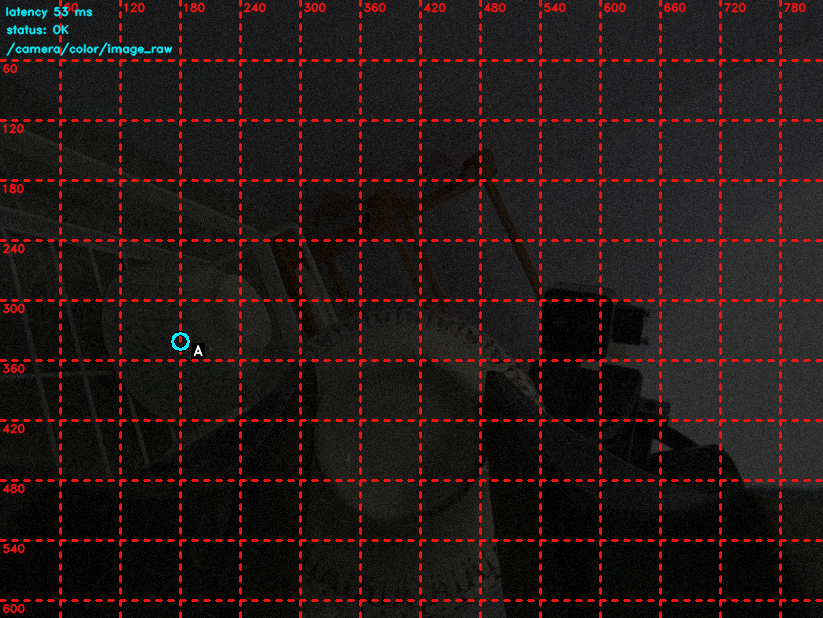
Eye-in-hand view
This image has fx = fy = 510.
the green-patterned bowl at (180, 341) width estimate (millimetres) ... 99
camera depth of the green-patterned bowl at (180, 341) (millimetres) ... 291
